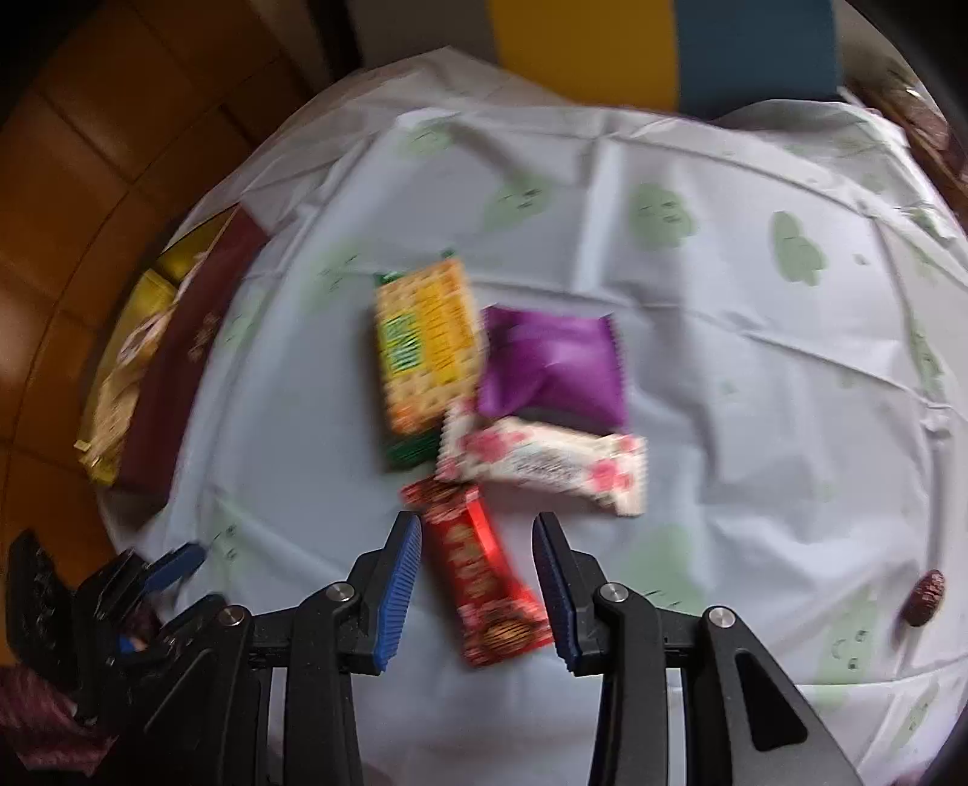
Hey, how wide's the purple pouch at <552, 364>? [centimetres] Approx. 5.5 centimetres
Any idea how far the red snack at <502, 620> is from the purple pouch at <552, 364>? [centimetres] Approx. 9.8 centimetres
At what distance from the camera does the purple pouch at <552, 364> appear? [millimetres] Approx. 137 millimetres
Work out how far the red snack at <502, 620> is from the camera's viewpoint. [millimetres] Approx. 123 millimetres
